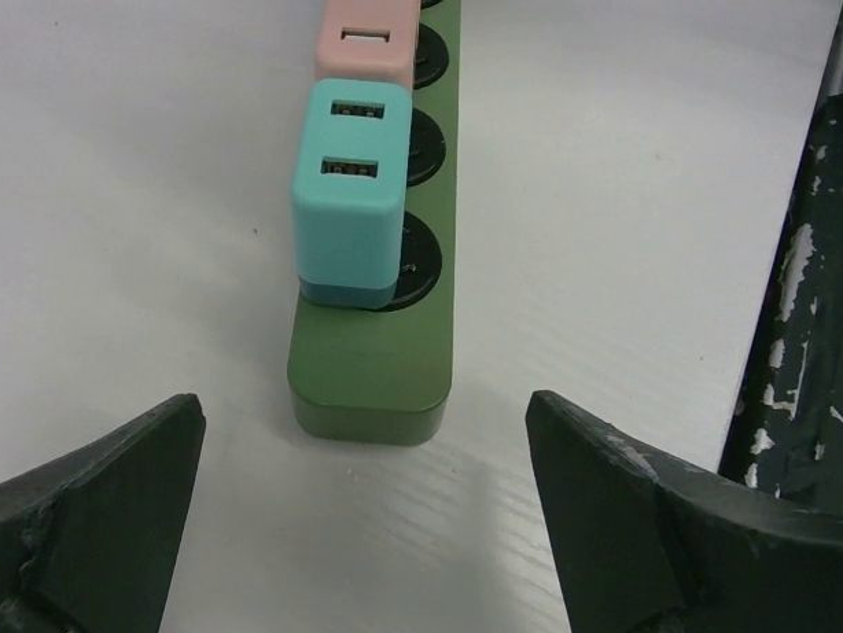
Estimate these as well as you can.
<question>What's the sideways correction so the jaws line up with the teal plug at pixel (349, 206)? I need it in cm.</question>
<answer>0.3 left</answer>
<question>How far away along the pointing direction is the teal plug at pixel (349, 206) from the gripper fingertips? I need it in cm.</question>
<answer>2.2</answer>
